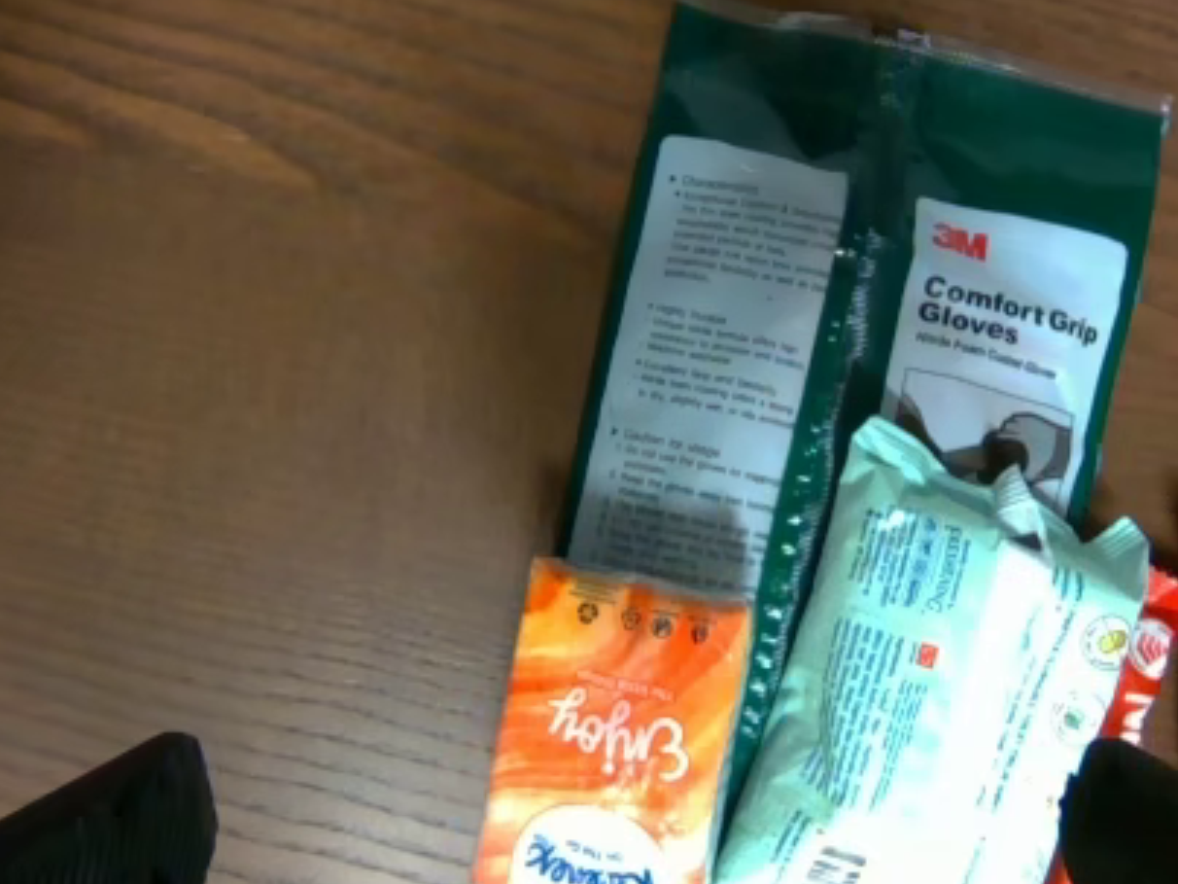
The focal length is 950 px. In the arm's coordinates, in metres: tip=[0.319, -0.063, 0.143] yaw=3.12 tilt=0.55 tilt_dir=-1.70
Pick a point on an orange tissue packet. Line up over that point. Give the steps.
Orange tissue packet: pixel (607, 780)
Going straight down, the gripper lands at: (590, 659)
Offset right in the picture: about 0.005 m
Offset up in the picture: about -0.026 m
Picture right, in the arm's axes = (cos(yaw), sin(yaw)) = (cos(3.12), sin(3.12)) = (-1.000, 0.022)
Picture up, in the arm's axes = (-sin(yaw), cos(yaw)) = (-0.022, -1.000)
Move = offset right * picture right + offset up * picture up = 0.005 * (-1.000, 0.022) + (-0.026) * (-0.022, -1.000) = (-0.004, 0.026) m
New position = tip + move = (0.319, -0.063) + (-0.004, 0.026) = (0.315, -0.037) m
Length of the move = sqrt((-0.004)^2 + 0.026^2) = 0.026 m
Lined up before the move (within 0.02 m)? 0.026 >= 0.02, so no
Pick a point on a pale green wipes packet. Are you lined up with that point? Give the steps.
Pale green wipes packet: pixel (969, 614)
Going straight down, the gripper lands at: (590, 659)
Offset right in the picture: about 0.086 m
Offset up in the picture: about 0.010 m
Picture right, in the arm's axes = (cos(yaw), sin(yaw)) = (cos(3.12), sin(3.12)) = (-1.000, 0.022)
Picture up, in the arm's axes = (-sin(yaw), cos(yaw)) = (-0.022, -1.000)
Move = offset right * picture right + offset up * picture up = 0.086 * (-1.000, 0.022) + 0.010 * (-0.022, -1.000) = (-0.086, -0.008) m
New position = tip + move = (0.319, -0.063) + (-0.086, -0.008) = (0.233, -0.071) m
Length of the move = sqrt((-0.086)^2 + (-0.008)^2) = 0.086 m
Lined up (within 0.02 m)? 0.086 >= 0.02, so no
